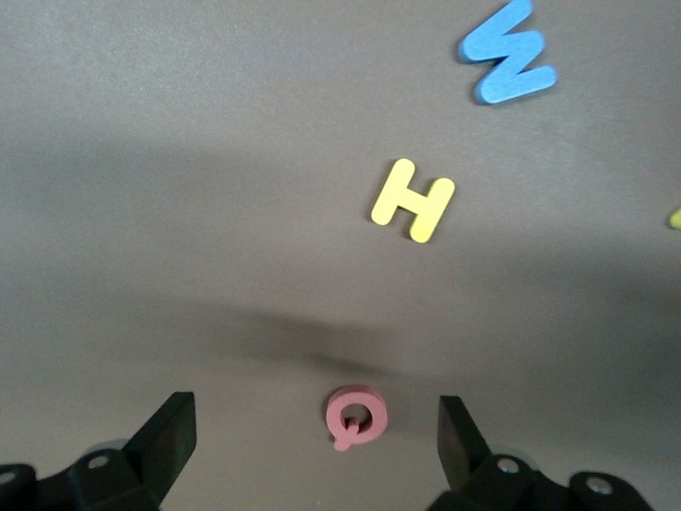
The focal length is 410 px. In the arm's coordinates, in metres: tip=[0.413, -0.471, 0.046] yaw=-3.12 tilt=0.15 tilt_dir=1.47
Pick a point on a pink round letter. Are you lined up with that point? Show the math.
Pink round letter: at (348, 433)
Where the gripper would land: (325, 354)
Gap right in the image ≈ 0.011 m
Gap up in the image ≈ -0.044 m
Image right, in the arm's axes = (cos(yaw), sin(yaw)) = (cos(-3.12), sin(-3.12)) = (-1.000, -0.022)
Image up, in the arm's axes = (-sin(yaw), cos(yaw)) = (0.022, -1.000)
Move = gap right × image right + gap up × image up = 0.011 × (-1.000, -0.022) + (-0.044) × (0.022, -1.000) = (-0.012, 0.044) m
Target = tip + move = (0.413, -0.471) + (-0.012, 0.044) = (0.401, -0.427) m
Length of the move = √((-0.012)² + 0.044²) = 0.046 m
Lined up (within 0.02 m)? 0.046 ≥ 0.02, so no
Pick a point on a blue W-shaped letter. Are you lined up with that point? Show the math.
Blue W-shaped letter: at (491, 42)
Where the gripper would land: (325, 354)
Gap right in the image ≈ 0.074 m
Gap up in the image ≈ 0.146 m
Image right, in the arm's axes = (cos(yaw), sin(yaw)) = (cos(-3.12), sin(-3.12)) = (-1.000, -0.022)
Image up, in the arm's axes = (-sin(yaw), cos(yaw)) = (0.022, -1.000)
Move = gap right × image right + gap up × image up = 0.074 × (-1.000, -0.022) + 0.146 × (0.022, -1.000) = (-0.071, -0.148) m
Target = tip + move = (0.413, -0.471) + (-0.071, -0.148) = (0.342, -0.619) m
Length of the move = √((-0.071)² + (-0.148)²) = 0.164 m
Lined up (within 0.02 m)? 0.164 ≥ 0.02, so no
